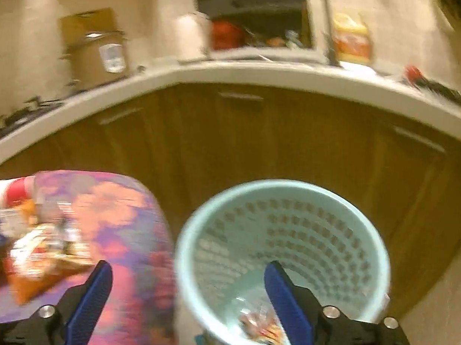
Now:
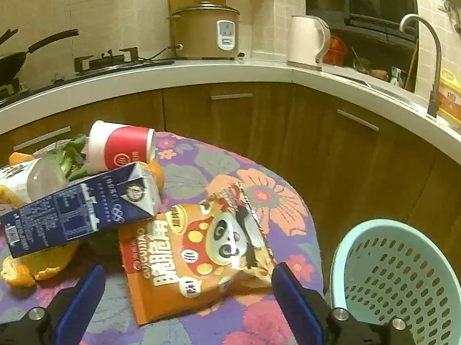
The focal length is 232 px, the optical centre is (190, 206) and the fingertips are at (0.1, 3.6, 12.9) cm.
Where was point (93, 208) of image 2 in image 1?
out of view
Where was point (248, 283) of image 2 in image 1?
[69, 267]
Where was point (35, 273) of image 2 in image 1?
out of view
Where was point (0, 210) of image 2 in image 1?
out of view
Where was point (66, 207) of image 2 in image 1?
out of view
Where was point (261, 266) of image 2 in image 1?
[73, 254]
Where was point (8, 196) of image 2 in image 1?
out of view
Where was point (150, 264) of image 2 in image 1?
[18, 266]
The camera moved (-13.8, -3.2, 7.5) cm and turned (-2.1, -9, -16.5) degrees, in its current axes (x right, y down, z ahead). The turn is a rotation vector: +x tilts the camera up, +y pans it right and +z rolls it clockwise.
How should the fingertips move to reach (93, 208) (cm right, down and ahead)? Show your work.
Match in image 1: out of view, so can't triangulate
Depth ≈ 14.7 cm
Right of the camera ≈ -6.6 cm
Down from the camera ≈ 0.1 cm
From the fingertips = (right, down, depth) − fingertips = (-6.6, 0.1, 14.7) − (0.1, 3.6, 12.9) = (-6.7, -3.5, 1.8) cm
Is that point where the fingertips would close? no
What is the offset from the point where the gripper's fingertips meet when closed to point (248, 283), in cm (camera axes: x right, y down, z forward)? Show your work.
Match in image 1: (69, 267)
Lens distortion: too large to triangulate
Depth ≈ 14.8 cm
Right of the camera ≈ 4.0 cm
Down from the camera ≈ 5.2 cm
From the fingertips = (right, down, depth) − fingertips = (4.0, 5.2, 14.8) − (0.1, 3.6, 12.9) = (3.9, 1.6, 1.9) cm
Is that point where the fingertips would close? no
